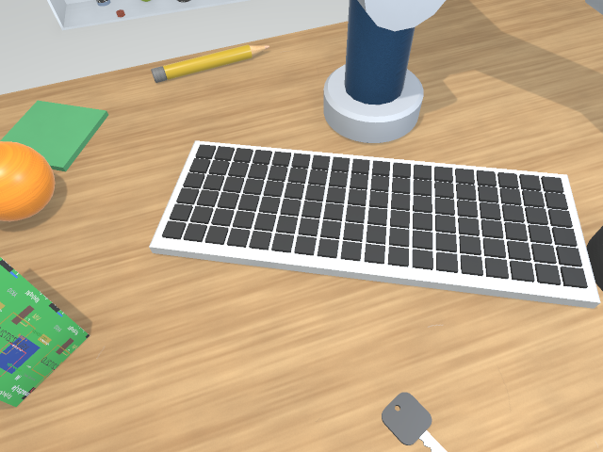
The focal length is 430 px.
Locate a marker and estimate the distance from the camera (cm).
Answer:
[205,62], 51.7 cm

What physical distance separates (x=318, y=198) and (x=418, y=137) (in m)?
0.142

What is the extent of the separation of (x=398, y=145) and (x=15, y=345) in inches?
14.35

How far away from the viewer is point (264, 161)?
413 mm

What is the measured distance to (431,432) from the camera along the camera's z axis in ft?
0.940

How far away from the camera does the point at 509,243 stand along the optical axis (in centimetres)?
35.1

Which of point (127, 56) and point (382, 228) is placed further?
point (127, 56)

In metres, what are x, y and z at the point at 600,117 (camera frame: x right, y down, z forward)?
(0.318, -0.116, 0.459)

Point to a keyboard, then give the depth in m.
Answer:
(381, 221), 0.367 m

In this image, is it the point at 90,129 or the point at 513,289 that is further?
the point at 90,129

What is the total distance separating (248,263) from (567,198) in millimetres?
284

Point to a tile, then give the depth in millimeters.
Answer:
(57, 131), 463 millimeters

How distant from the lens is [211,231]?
36.7 cm

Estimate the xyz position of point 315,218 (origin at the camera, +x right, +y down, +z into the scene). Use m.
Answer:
(0.012, -0.006, 0.375)

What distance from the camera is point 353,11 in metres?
0.370

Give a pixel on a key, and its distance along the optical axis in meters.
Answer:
(410, 422), 0.288 meters

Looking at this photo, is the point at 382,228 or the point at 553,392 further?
the point at 382,228

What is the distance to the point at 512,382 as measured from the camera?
0.995ft

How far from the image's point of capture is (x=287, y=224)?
1.209 feet

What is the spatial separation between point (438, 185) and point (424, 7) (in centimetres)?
14.7

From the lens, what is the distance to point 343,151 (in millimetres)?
441
